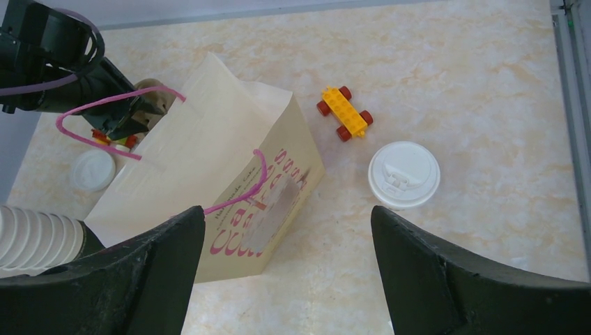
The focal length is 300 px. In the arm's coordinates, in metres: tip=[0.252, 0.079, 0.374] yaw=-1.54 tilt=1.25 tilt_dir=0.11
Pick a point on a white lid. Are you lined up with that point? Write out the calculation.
White lid: at (405, 172)
Spot straight below the gripper: (345, 262)
Gap right in the image ~ 0.091 m
Gap up in the image ~ 0.099 m
Image right, in the arm's axes = (cos(yaw), sin(yaw)) = (cos(-1.54), sin(-1.54)) = (0.031, -1.000)
Image up, in the arm's axes = (-sin(yaw), cos(yaw)) = (1.000, 0.031)
Move = gap right * image right + gap up * image up = 0.091 * (0.031, -1.000) + 0.099 * (1.000, 0.031) = (0.102, -0.088) m
Goal = tip + move = (0.252, 0.079) + (0.102, -0.088) = (0.354, -0.009) m
Length of the move = sqrt(0.102**2 + (-0.088)**2) = 0.135 m
Lined up (within 0.02 m)? 0.135 >= 0.02, so no
